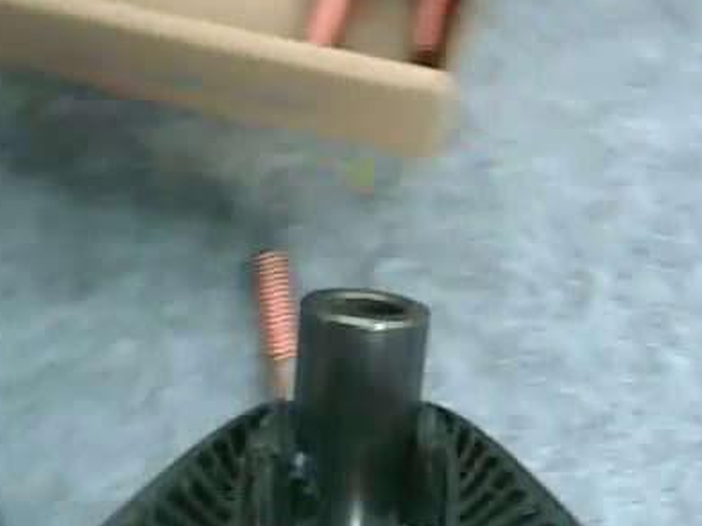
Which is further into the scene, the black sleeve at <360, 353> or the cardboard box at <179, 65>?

The cardboard box lies farther out.

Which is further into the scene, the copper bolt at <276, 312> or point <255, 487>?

The copper bolt at <276, 312> lies farther out.

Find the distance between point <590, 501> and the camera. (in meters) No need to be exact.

Close to 0.19 meters.

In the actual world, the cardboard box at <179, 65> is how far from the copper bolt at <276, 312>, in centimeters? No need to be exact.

That's roughly 6 centimeters.

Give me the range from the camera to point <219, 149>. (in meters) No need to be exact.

0.21 meters.

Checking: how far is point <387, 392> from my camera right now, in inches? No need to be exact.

It's about 5 inches away.

